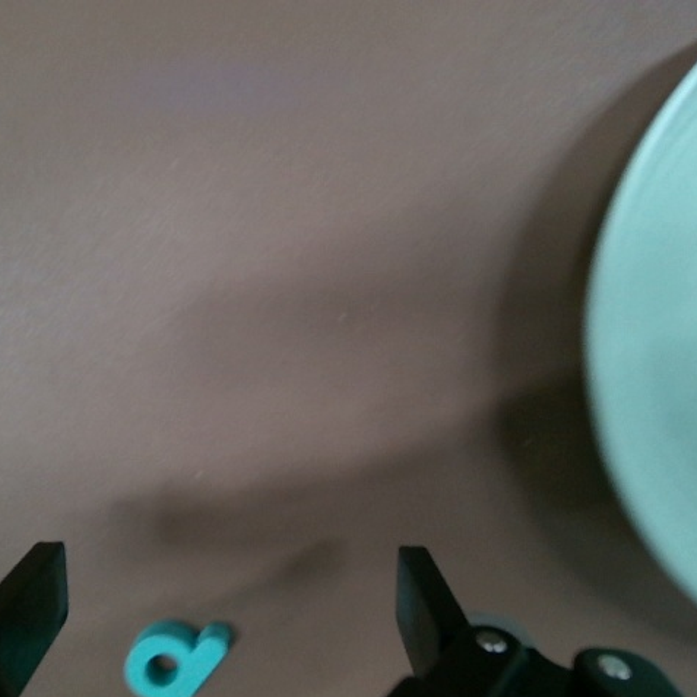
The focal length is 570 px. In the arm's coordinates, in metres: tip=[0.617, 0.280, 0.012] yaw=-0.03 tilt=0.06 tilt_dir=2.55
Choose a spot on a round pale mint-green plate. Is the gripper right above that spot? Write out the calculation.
Round pale mint-green plate: at (661, 314)
Going straight down, the gripper lands at: (242, 535)
Gap right in the picture: about 0.122 m
Gap up in the picture: about 0.070 m
Picture right, in the arm's axes = (cos(yaw), sin(yaw)) = (cos(-0.03), sin(-0.03)) = (1.000, -0.030)
Picture up, in the arm's axes = (-sin(yaw), cos(yaw)) = (0.030, 1.000)
Move = gap right * picture right + gap up * picture up = 0.122 * (1.000, -0.030) + 0.070 * (0.030, 1.000) = (0.124, 0.066) m
Target = tip + move = (0.617, 0.280) + (0.124, 0.066) = (0.741, 0.346) m
Length of the move = sqrt(0.124^2 + 0.066^2) = 0.140 m
Lined up (within 0.02 m)? 0.140 >= 0.02, so no
